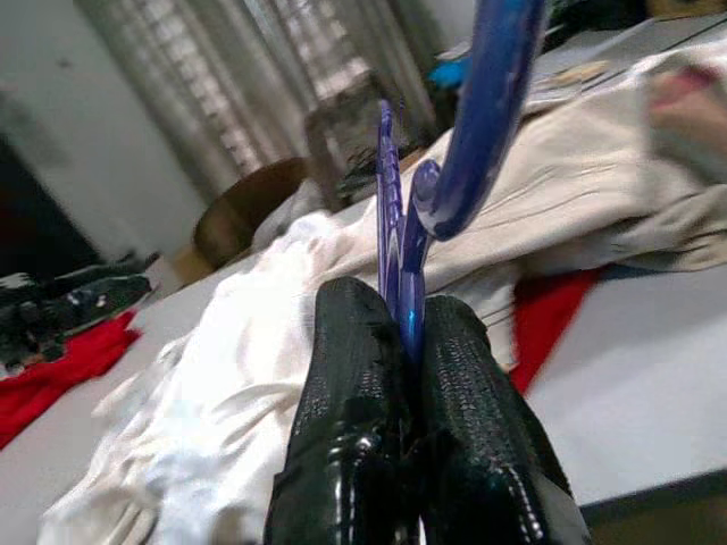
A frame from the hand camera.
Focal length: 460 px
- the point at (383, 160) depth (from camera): 14.7 centimeters
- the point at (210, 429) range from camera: 27.2 centimeters
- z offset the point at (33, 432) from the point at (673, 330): 40.6 centimeters
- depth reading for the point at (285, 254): 42.5 centimeters
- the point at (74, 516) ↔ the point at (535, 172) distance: 43.1 centimeters
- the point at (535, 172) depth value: 34.9 centimeters
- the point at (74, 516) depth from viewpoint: 34.2 centimeters
